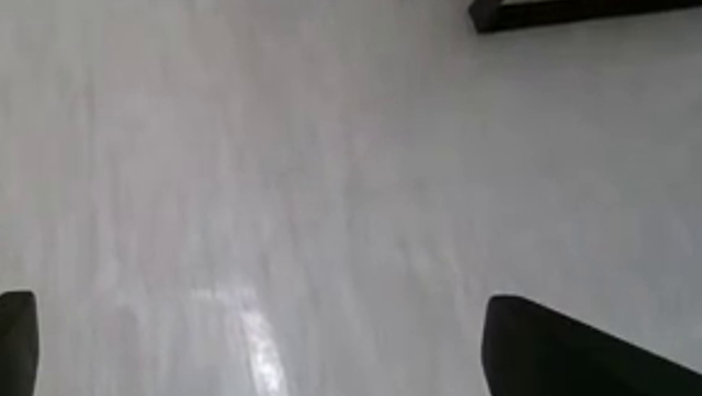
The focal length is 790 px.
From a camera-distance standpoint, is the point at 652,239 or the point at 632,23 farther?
the point at 632,23

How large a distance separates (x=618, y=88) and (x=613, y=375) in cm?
26.4

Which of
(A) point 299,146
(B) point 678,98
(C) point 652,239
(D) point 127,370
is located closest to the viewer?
(D) point 127,370

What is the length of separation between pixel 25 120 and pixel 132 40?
0.050m

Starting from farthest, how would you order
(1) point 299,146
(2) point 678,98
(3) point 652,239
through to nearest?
(2) point 678,98
(3) point 652,239
(1) point 299,146

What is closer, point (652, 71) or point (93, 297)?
point (93, 297)

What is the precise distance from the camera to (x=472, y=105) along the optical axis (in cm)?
30.9

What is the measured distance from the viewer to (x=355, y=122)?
11.51 inches

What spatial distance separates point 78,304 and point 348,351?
88 millimetres

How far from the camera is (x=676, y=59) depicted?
0.346 m

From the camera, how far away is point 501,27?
32.6cm

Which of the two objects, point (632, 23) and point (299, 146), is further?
point (632, 23)

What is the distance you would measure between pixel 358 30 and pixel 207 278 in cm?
11.7

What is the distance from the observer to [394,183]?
0.942 ft

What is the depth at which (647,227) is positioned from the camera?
31.0cm

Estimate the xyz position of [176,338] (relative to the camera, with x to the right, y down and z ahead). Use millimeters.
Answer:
(-56, 45, 243)

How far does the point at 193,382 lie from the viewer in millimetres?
239

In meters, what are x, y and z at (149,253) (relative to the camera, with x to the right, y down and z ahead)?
(-0.066, 0.018, 0.251)

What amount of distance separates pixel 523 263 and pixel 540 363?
0.641 ft

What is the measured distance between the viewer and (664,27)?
0.351 metres

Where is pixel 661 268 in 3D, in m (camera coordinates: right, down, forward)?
(0.107, 0.025, 0.304)

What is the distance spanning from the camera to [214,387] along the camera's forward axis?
9.48 inches
